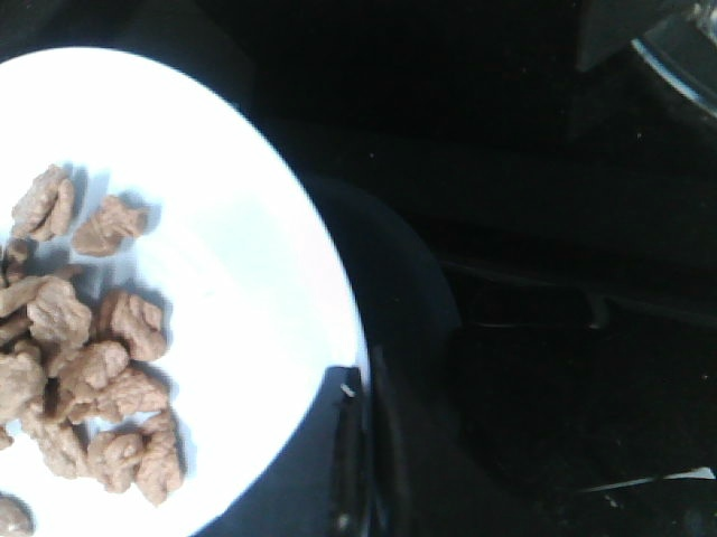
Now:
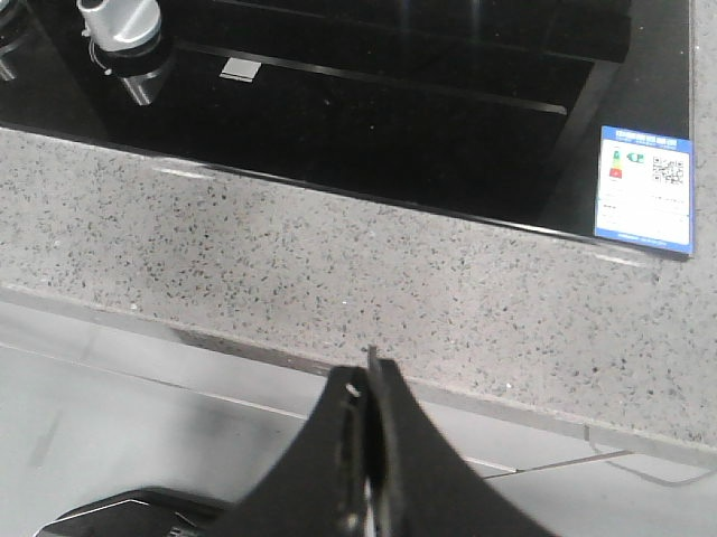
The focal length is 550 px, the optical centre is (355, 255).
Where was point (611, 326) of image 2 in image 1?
out of view
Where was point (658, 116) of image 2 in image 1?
out of view
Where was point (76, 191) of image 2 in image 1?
out of view
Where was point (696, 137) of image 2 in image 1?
out of view
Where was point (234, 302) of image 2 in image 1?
out of view
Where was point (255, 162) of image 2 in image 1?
out of view
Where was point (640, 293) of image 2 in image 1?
out of view
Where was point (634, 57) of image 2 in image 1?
out of view
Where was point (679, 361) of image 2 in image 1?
out of view
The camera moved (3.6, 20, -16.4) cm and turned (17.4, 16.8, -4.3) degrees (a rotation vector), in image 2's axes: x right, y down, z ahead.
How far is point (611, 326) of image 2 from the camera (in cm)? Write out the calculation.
In image 1: out of view, so can't triangulate
Depth by eye ≈ 25.6 cm
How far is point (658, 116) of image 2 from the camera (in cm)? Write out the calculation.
In image 1: out of view, so can't triangulate
Depth by eye ≈ 29.6 cm
